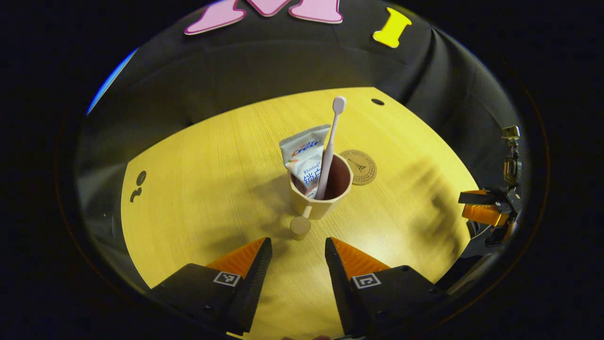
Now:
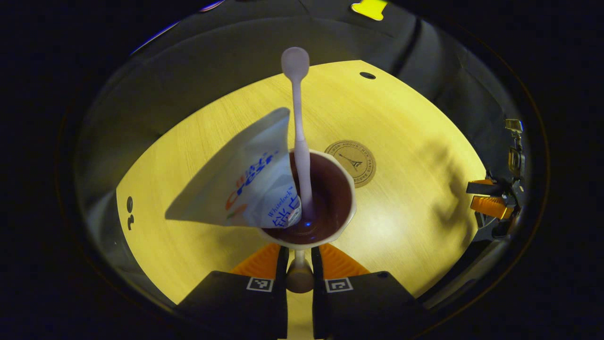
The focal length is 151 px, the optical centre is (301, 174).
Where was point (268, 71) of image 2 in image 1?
[296, 88]
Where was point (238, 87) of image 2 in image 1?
[270, 97]
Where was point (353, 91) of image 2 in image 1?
[364, 113]
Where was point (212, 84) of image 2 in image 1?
[251, 89]
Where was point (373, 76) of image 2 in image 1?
[383, 103]
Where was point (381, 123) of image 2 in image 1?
[383, 141]
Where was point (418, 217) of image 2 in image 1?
[412, 217]
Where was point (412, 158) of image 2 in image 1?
[407, 169]
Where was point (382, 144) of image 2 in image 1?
[383, 156]
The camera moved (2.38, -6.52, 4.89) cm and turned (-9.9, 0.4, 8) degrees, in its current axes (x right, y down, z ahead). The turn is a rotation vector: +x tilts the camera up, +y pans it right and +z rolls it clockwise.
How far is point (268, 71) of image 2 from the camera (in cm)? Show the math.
Same point in image 1: (296, 88)
Lens distortion: too large to triangulate
Depth ≈ 31.0 cm
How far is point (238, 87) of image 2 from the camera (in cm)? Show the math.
Same point in image 1: (270, 97)
Lens distortion: too large to triangulate
Depth ≈ 31.7 cm
